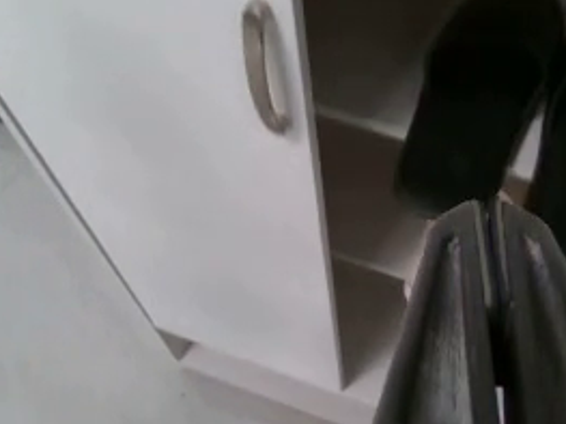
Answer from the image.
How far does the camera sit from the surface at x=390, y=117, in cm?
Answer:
55.7 centimetres
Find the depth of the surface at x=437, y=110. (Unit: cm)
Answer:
53.0 centimetres
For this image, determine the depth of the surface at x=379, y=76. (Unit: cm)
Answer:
58.5 centimetres
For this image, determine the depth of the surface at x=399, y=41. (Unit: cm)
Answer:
59.6 centimetres
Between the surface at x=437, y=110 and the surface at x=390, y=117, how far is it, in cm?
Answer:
4.2 centimetres
